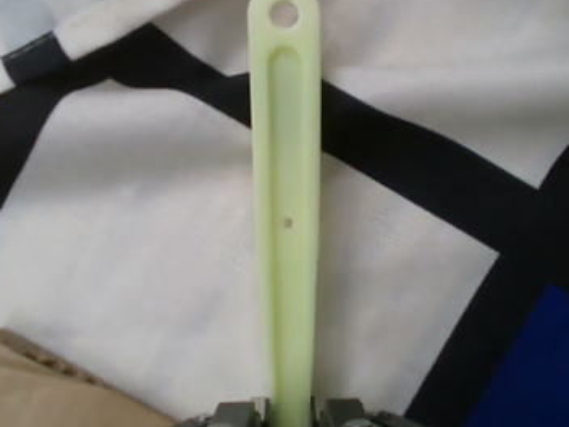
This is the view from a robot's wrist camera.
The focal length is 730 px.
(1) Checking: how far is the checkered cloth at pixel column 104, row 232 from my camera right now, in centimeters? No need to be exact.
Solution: approx. 20 centimeters
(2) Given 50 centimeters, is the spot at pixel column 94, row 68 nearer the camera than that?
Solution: yes
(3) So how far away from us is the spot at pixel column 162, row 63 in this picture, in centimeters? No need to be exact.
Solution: approx. 21 centimeters
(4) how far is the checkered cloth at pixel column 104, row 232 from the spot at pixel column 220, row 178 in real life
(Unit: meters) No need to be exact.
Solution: approx. 0.03 meters
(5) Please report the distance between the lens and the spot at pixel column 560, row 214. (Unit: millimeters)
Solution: approx. 200 millimeters
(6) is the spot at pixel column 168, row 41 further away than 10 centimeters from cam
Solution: yes
